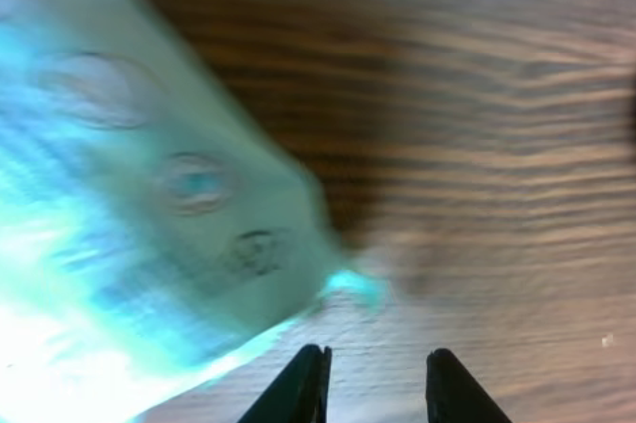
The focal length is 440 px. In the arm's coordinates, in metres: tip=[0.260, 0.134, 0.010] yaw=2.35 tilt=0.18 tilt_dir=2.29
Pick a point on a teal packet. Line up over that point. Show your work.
Teal packet: pixel (145, 251)
Where the gripper would land: (368, 314)
Offset right in the image ≈ -0.040 m
Offset up in the image ≈ 0.035 m
Image right, in the arm's axes = (cos(yaw), sin(yaw)) = (cos(2.35), sin(2.35)) = (-0.703, 0.711)
Image up, in the arm's axes = (-sin(yaw), cos(yaw)) = (-0.711, -0.703)
Move = offset right × image right + offset up × image up = -0.040 × (-0.703, 0.711) + 0.035 × (-0.711, -0.703) = (0.003, -0.053) m
Target = tip + move = (0.260, 0.134) + (0.003, -0.053) = (0.263, 0.081) m
Length of the move = √(0.003² + (-0.053)²) = 0.053 m
Already lined up (within 0.02 m)? 0.053 ≥ 0.02, so no
